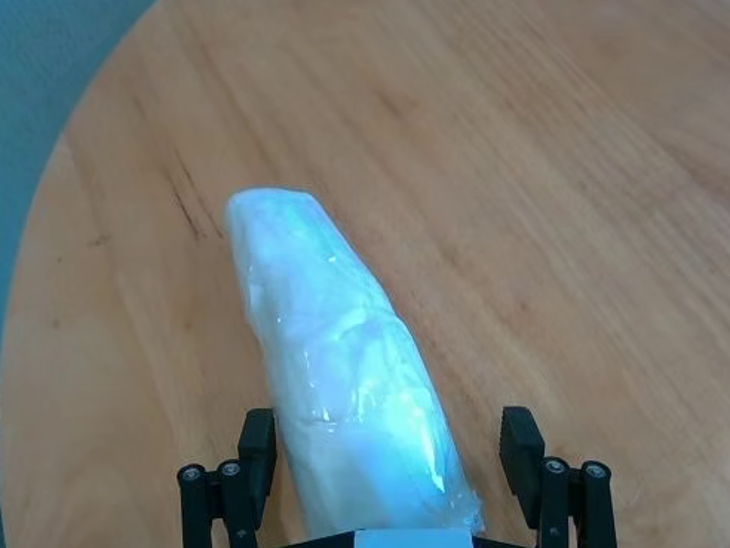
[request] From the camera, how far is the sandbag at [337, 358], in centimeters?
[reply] approximately 16.7 cm
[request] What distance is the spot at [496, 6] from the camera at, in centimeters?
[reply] approximately 29.3 cm
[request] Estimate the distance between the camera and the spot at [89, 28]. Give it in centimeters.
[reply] approximately 41.7 cm
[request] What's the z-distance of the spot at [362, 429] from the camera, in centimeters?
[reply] approximately 15.8 cm
